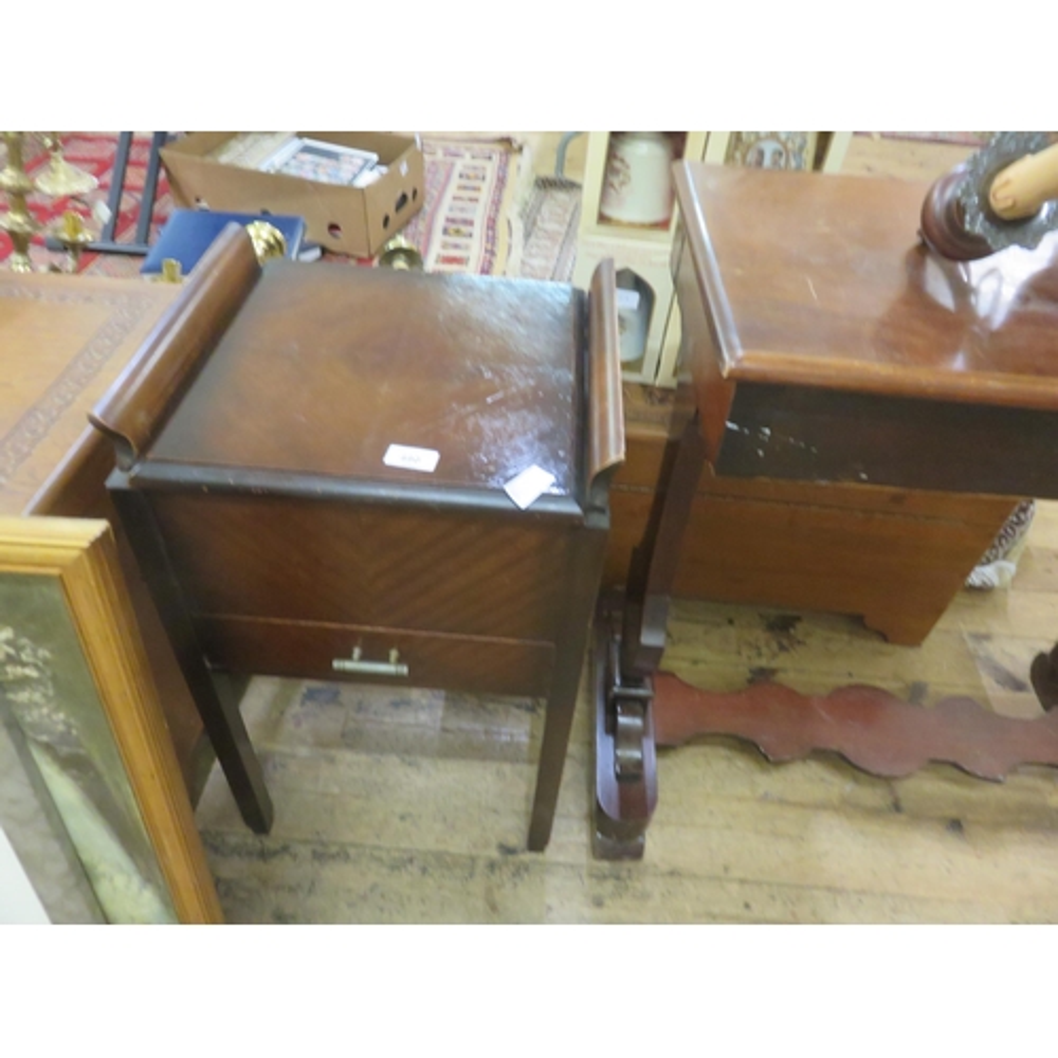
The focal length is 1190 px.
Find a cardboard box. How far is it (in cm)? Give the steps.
Location: (301, 195)
Edge pixels: (166, 170), (424, 199)
Size in the image = sqrt((424 - 166)^2 + (199 - 170)^2) = 260 px
Physical size: about 41.5 cm
Distance = focal length * physical size / size in the image = 1190 * 41.5 / 260 = 189.9 cm
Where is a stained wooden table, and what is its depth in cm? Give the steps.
Location: (373, 485)
Edge pixels: (94, 422), (606, 532)
Size in the image = sqrt((606 - 94)^2 + (532 - 422)^2) = 524 px
Physical size: about 44.1 cm
Distance = focal length * physical size / size in the image = 1190 * 44.1 / 524 = 100.2 cm
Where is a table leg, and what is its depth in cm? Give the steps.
Location: (640, 661)
Edge pixels: (606, 855), (695, 415)
Size in the image = sqrt((695 - 606)^2 + (855 - 415)^2) = 449 px
Physical size: about 48.1 cm
Distance = focal length * physical size / size in the image = 1190 * 48.1 / 449 = 127.5 cm
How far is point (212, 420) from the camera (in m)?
0.969
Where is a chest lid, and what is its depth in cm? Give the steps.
Location: (390, 379)
Edge pixels: (187, 388), (580, 375)
Size in the image = sqrt((580 - 187)^2 + (388 - 375)^2) = 393 px
Physical size: about 33.8 cm
Distance = focal length * physical size / size in the image = 1190 * 33.8 / 393 = 102.3 cm
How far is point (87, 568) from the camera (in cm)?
82.3
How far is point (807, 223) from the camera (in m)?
1.053
